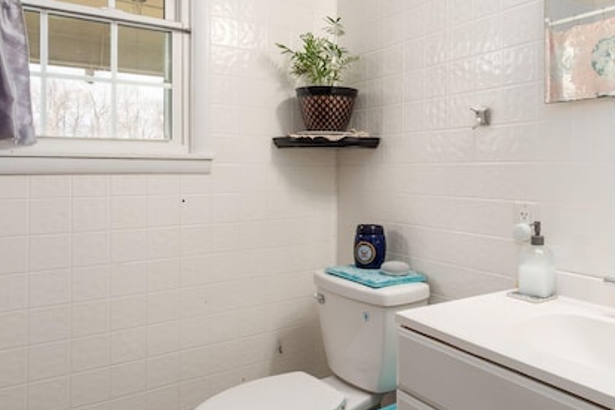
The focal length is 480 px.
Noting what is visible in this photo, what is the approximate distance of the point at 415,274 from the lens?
1.71 meters

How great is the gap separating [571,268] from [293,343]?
125 centimetres

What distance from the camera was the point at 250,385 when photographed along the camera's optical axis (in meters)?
1.70

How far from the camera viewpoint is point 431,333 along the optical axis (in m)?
1.03

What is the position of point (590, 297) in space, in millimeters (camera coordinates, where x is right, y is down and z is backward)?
(717, 236, -1162)

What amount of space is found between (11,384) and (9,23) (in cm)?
111

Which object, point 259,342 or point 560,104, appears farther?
point 259,342

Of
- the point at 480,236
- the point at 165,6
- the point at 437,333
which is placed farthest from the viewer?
the point at 165,6

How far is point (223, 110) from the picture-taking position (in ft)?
6.28

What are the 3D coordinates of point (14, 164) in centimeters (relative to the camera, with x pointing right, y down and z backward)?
(-90, -13, -159)

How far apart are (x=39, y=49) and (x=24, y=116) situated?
26 cm

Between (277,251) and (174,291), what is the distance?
43 centimetres

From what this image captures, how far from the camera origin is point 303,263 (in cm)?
213

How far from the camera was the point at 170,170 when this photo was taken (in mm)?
1816

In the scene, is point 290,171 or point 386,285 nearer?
point 386,285

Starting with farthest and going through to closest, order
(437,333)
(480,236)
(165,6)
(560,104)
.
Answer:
(165,6)
(480,236)
(560,104)
(437,333)

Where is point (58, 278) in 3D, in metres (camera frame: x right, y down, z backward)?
(-0.80, 0.23, -1.69)

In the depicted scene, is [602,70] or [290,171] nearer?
[602,70]

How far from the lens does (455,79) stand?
1537 millimetres

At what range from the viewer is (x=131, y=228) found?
1782mm

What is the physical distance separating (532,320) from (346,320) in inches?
29.6

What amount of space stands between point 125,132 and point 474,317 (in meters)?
1.37

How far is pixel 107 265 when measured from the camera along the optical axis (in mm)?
1754
